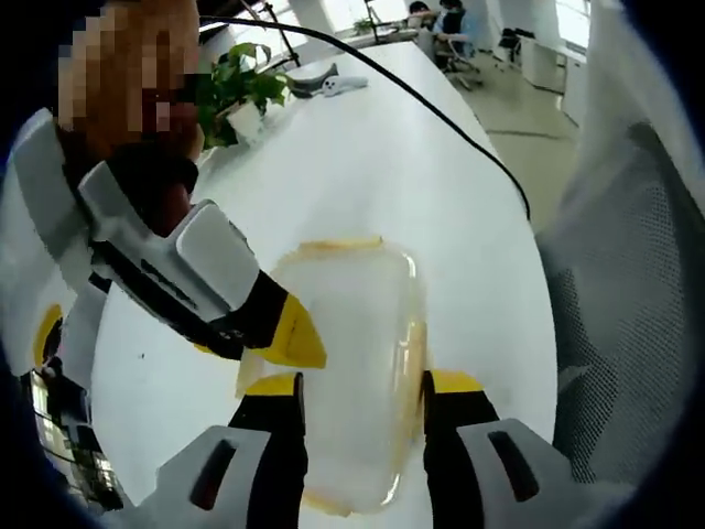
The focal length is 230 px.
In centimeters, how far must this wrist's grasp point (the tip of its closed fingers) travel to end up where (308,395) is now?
9.4

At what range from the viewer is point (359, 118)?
1.327 feet

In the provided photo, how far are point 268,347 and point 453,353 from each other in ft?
0.484

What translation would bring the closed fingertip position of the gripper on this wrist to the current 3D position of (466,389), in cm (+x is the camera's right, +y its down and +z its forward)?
(4.6, 0.0, -4.7)

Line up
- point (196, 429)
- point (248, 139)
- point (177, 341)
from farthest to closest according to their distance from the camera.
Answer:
point (248, 139)
point (177, 341)
point (196, 429)

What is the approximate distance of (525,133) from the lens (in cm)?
138.0

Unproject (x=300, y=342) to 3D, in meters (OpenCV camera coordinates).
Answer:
(-0.025, 0.033, 0.096)

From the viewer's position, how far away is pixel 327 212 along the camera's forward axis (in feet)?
0.941

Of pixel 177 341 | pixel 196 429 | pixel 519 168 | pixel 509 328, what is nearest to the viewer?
pixel 509 328

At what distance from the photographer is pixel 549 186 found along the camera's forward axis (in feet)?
3.610

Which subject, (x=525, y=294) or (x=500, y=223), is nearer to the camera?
(x=525, y=294)

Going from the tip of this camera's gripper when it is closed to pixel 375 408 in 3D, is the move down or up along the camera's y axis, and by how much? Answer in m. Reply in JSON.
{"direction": "down", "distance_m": 0.064}

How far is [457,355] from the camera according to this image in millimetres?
167

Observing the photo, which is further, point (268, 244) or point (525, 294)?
point (268, 244)

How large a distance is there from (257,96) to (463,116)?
1.509ft

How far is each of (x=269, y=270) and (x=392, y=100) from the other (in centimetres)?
43.8

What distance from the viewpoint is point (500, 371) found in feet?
0.486

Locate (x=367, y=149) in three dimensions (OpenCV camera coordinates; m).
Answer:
(0.014, -0.182, 0.336)

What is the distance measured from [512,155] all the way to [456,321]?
175.8 cm

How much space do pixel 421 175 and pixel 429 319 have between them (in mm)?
182

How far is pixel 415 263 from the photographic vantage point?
21.8cm

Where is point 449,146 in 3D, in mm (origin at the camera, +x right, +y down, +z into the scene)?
(134, -175, 292)

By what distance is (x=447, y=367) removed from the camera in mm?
165

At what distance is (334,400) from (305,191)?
0.274 metres

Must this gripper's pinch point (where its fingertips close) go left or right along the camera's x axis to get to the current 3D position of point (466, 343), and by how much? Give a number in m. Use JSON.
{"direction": "right", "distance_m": 0.091}

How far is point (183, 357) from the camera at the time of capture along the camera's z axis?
244mm

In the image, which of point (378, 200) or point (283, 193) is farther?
point (283, 193)
